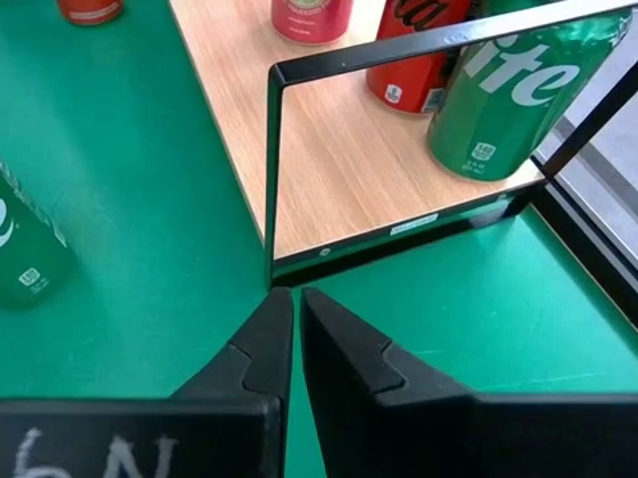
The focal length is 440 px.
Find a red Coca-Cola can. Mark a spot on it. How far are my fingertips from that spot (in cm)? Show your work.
Where the fingertips would meet: at (304, 309), depth ≈ 10.9 cm
Red Coca-Cola can: at (310, 20), depth ≈ 32.6 cm
Forward = object depth - fingertip depth = 32.6 - 10.9 = 21.7 cm
Right of the fingertips ≈ 2.6 cm
Down from the fingertips ≈ -18.1 cm
Distance = sqrt(forward^2 + right^2 + down^2) = sqrt(21.7^2 + 2.6^2 + (-18.1)^2) = 28.4 cm
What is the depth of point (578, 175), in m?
1.38
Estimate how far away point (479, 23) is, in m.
0.15
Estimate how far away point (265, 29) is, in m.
0.36
